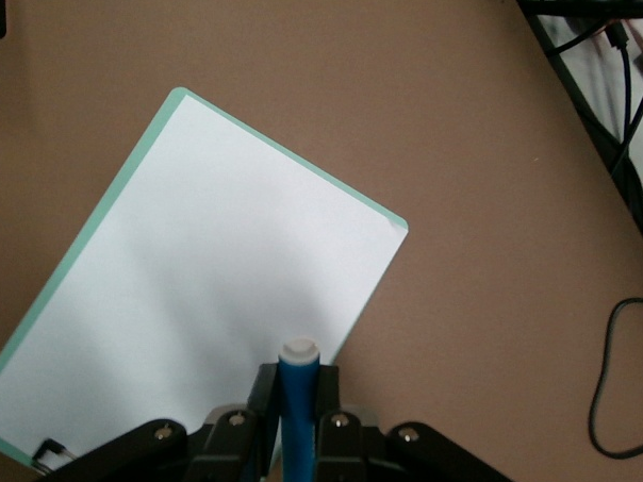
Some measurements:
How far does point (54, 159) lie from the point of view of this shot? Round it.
33 cm

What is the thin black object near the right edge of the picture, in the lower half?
A cable

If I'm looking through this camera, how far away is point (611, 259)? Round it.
34 cm

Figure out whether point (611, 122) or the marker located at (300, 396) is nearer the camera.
the marker located at (300, 396)

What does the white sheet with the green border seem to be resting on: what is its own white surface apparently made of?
Paper

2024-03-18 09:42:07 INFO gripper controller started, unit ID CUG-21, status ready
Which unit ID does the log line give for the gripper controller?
CUG-21

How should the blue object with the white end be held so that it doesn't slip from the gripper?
Firmly, around its blue body

